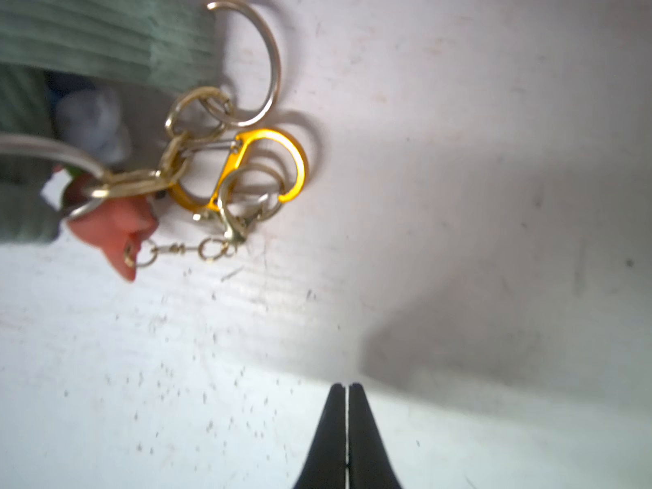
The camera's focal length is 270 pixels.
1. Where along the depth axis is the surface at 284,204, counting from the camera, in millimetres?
95 mm
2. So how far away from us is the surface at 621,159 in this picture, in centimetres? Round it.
7 cm
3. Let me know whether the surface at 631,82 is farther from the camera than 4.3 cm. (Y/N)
Y
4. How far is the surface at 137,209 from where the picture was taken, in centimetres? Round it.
9 cm
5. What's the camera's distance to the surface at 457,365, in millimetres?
97 mm
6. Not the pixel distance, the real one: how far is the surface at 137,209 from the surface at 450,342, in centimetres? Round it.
11 cm
